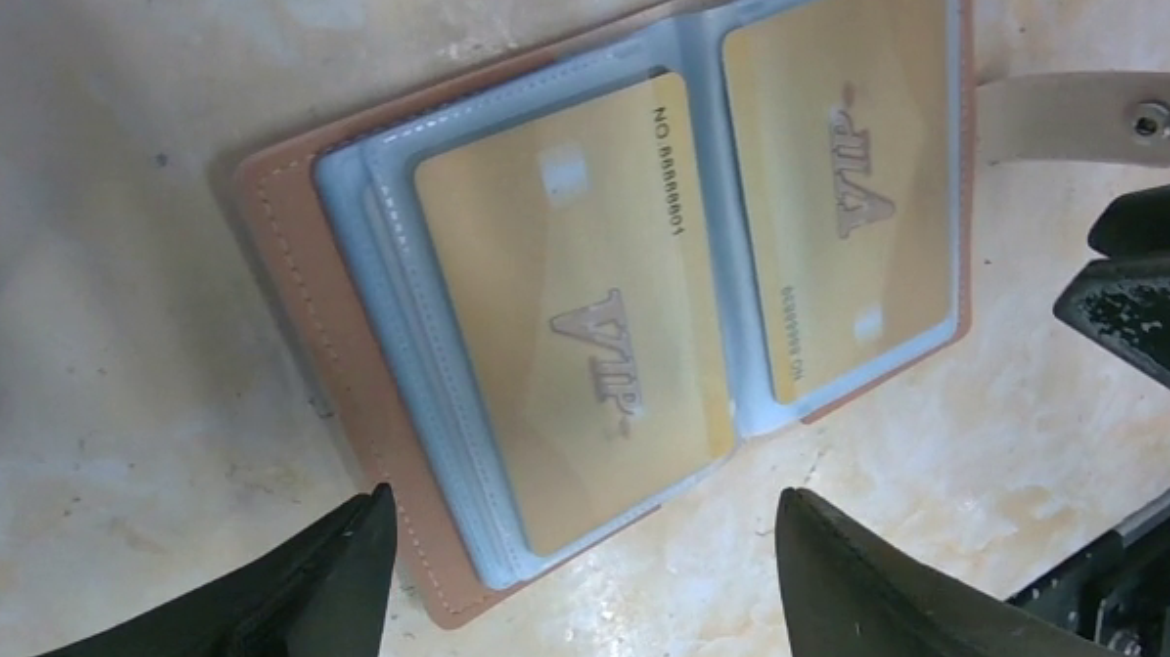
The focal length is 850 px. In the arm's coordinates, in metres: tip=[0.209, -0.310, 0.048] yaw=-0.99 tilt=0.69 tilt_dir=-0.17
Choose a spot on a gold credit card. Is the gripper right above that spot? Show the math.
Gold credit card: pixel (836, 79)
Spot straight below the gripper: (525, 459)
Gap right in the picture ≈ 0.071 m
Gap up in the picture ≈ 0.070 m
Picture right, in the arm's axes = (cos(yaw), sin(yaw)) = (cos(-0.99), sin(-0.99)) = (0.549, -0.836)
Picture up, in the arm's axes = (-sin(yaw), cos(yaw)) = (0.836, 0.549)
Move = gap right × picture right + gap up × picture up = 0.071 × (0.549, -0.836) + 0.070 × (0.836, 0.549) = (0.097, -0.021) m
Target = tip + move = (0.209, -0.310) + (0.097, -0.021) = (0.306, -0.331) m
Length of the move = √(0.097² + (-0.021)²) = 0.099 m
Lined up (within 0.02 m)? 0.099 ≥ 0.02, so no
